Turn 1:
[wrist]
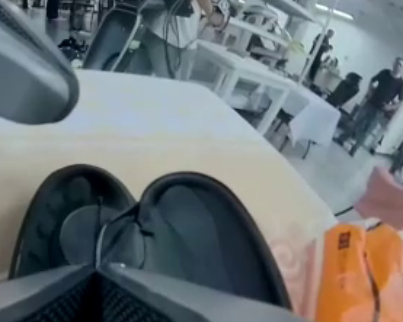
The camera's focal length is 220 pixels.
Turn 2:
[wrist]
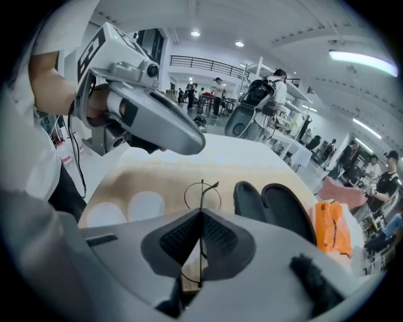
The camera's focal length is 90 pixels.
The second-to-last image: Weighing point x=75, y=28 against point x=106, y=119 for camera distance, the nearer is point x=106, y=119.
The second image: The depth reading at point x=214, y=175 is 22 cm.
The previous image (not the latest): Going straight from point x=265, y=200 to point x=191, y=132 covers 13 cm.
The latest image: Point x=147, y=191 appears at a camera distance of 15 cm.
